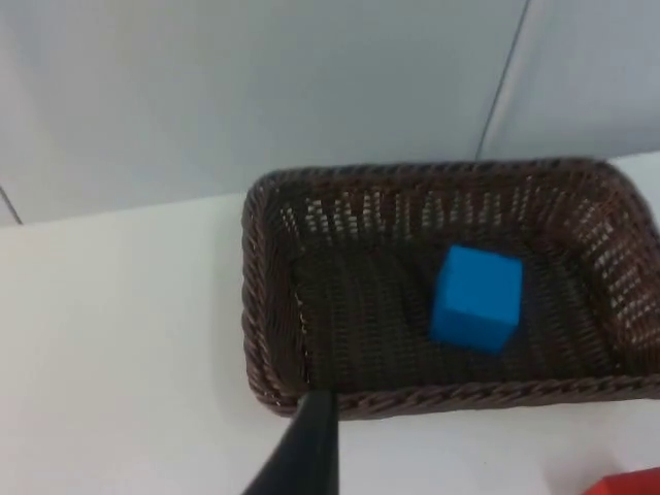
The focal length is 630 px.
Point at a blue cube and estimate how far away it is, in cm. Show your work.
Location: (476, 298)
Edge pixels: (468, 347), (489, 251)
Size in pixels = sqrt((489 - 468)^2 + (347 - 251)^2) = 98 px
True size ≈ 6.8 cm
Distance = focal length * true size / size in pixels = 630 * 6.8 / 98 = 43.7 cm
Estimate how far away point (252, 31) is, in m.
0.418
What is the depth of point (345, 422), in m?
0.432
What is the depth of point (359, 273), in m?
0.485
